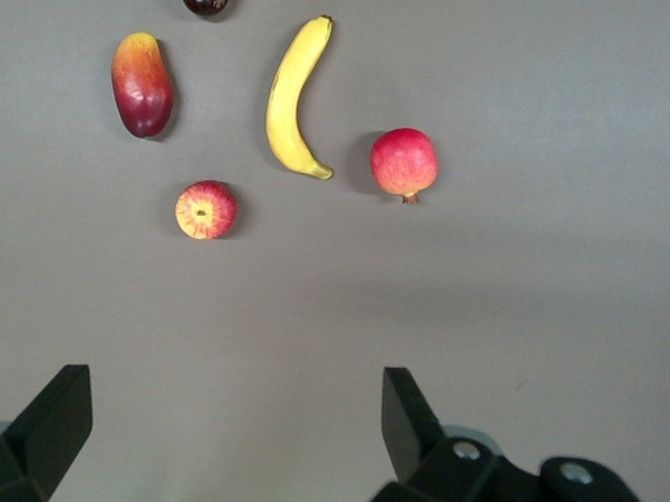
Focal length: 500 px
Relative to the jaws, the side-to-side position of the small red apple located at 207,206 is 2 inches to the left.
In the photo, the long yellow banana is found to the right of the gripper.
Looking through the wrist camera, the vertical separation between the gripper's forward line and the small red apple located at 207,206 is 1 inch up.
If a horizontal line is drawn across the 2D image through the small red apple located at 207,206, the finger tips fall below it.
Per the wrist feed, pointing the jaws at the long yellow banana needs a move up.
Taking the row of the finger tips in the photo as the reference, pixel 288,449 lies below it.
